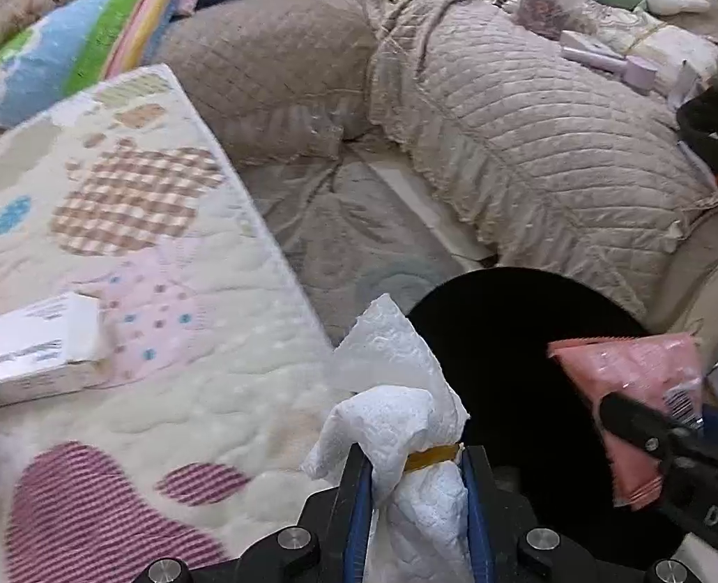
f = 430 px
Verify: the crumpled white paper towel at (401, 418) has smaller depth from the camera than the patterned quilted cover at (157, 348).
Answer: yes
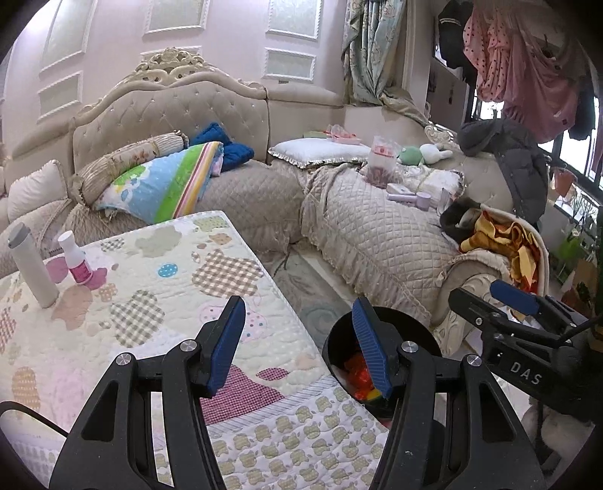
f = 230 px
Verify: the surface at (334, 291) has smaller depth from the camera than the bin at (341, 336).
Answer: no
